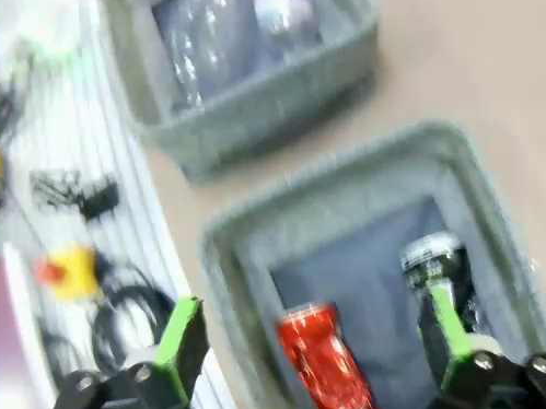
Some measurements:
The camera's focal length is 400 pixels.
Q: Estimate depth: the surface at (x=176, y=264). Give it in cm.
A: approximately 55.4 cm
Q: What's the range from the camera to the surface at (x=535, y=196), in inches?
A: approximately 12.1 in
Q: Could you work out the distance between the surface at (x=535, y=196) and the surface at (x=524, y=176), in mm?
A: approximately 21 mm
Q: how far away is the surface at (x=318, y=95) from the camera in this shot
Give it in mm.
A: approximately 318 mm
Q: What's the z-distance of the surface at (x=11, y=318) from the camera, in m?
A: approximately 0.567 m
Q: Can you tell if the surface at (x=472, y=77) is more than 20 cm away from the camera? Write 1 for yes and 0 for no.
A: 1
